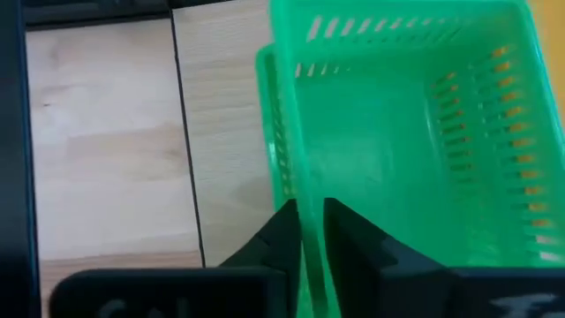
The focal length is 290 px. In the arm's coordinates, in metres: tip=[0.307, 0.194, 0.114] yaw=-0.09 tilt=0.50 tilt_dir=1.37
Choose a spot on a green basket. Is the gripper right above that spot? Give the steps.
Green basket: at (412, 126)
Where the gripper would land: (290, 207)
Offset right in the image ≈ 0.079 m
Offset up in the image ≈ 0.054 m
Image right, in the arm's axes = (cos(yaw), sin(yaw)) = (cos(-0.09), sin(-0.09)) = (0.996, -0.090)
Image up, in the arm's axes = (-sin(yaw), cos(yaw)) = (0.090, 0.996)
Move = offset right × image right + offset up × image up = 0.079 × (0.996, -0.090) + 0.054 × (0.090, 0.996) = (0.084, 0.047) m
New position = tip + move = (0.307, 0.194) + (0.084, 0.047) = (0.391, 0.241) m
Length of the move = √(0.084² + 0.047²) = 0.096 m
Lined up (within 0.02 m)? 0.096 ≥ 0.02, so no
